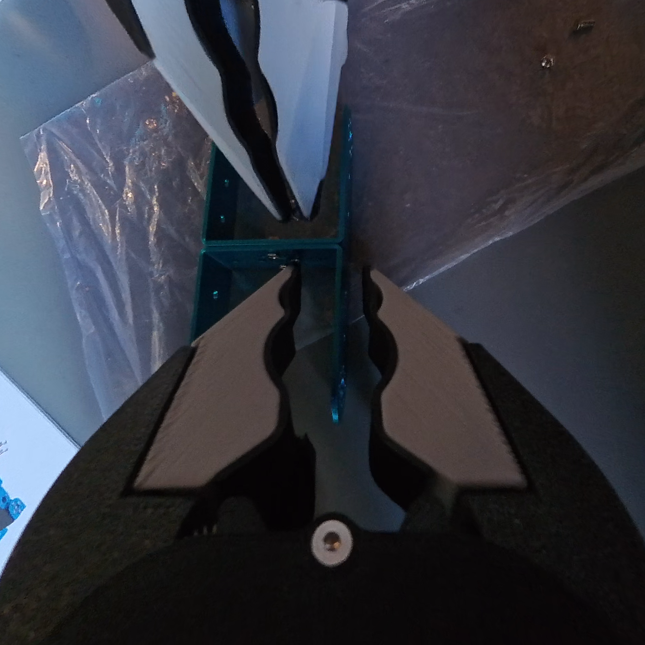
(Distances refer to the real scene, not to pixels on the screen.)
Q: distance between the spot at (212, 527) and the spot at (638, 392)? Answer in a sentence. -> distance from the spot at (212, 527) to the spot at (638, 392) is roughly 14.9 cm
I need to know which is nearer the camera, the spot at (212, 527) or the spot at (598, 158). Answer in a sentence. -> Looking at the spot at (212, 527) and the spot at (598, 158), the camera sits closer to the spot at (212, 527).
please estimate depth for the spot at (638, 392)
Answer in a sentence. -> The z-distance from the camera to the spot at (638, 392) is 13.0 cm.
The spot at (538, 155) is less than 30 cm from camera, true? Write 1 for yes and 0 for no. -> 1
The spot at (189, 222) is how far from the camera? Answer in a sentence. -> The spot at (189, 222) lies at roughly 17.5 cm from the camera.
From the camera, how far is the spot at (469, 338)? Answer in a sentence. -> The camera sees the spot at (469, 338) at a depth of 14.4 cm.
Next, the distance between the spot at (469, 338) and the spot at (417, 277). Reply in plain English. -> Straight-line distance, the spot at (469, 338) to the spot at (417, 277): 3.2 cm.
